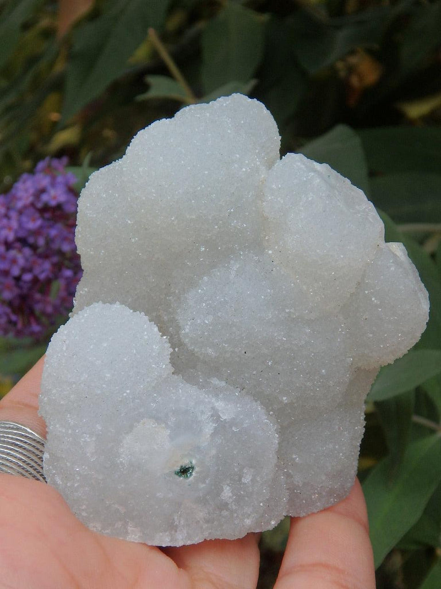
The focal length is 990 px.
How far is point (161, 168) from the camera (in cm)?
23.3
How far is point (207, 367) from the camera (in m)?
0.236
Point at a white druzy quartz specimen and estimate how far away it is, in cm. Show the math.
Position in the image: (220, 335)
Edges: (160, 543), (273, 119)
Size in the image = √((273 − 160)² + (543 − 119)²) = 439 px
Physical size ≈ 10.3 cm
Distance from the camera = focal length × physical size ÷ size in the image = 990 × 10.3 ÷ 439 = 23.2 cm
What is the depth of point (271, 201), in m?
0.234
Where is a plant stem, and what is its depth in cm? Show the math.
Position in the image: (171, 65)
Edges: (149, 29), (194, 102)
Size in the image = √((194 − 149)² + (102 − 29)²) = 86 px
Physical size ≈ 2.9 cm
Distance from the camera = focal length × physical size ÷ size in the image = 990 × 2.9 ÷ 86 = 33.4 cm
